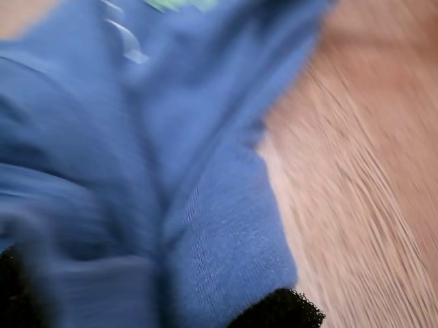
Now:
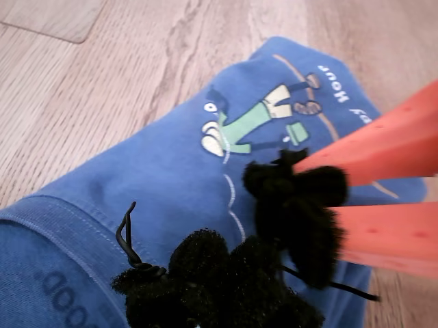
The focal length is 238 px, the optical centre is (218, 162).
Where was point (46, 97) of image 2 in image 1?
out of view
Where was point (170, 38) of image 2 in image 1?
out of view
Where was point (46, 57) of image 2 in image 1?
out of view
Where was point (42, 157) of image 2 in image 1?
out of view
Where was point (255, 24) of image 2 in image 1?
out of view
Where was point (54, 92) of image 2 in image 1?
out of view
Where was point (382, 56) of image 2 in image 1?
out of view
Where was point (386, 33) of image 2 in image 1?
out of view
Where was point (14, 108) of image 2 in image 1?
out of view
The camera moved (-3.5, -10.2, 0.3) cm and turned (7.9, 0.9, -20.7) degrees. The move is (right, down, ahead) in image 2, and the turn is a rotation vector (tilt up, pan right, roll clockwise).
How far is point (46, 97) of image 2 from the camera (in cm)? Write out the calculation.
In image 1: out of view, so can't triangulate
Estimated depth ≈ 15.1 cm
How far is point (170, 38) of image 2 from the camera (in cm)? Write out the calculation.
In image 1: out of view, so can't triangulate
Estimated depth ≈ 20.2 cm
